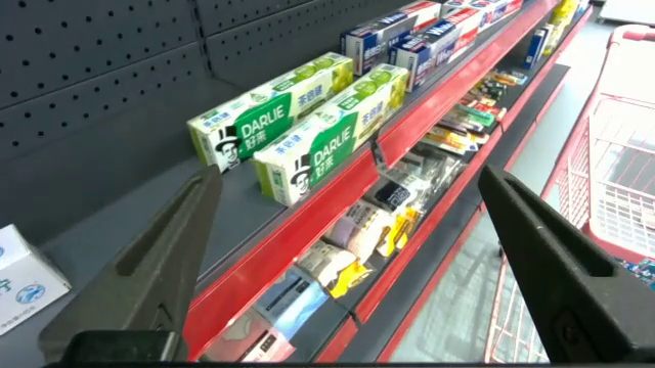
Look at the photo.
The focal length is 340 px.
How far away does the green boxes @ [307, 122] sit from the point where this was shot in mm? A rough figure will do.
312
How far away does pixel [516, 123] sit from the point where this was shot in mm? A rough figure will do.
1685
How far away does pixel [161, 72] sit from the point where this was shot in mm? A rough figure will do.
475
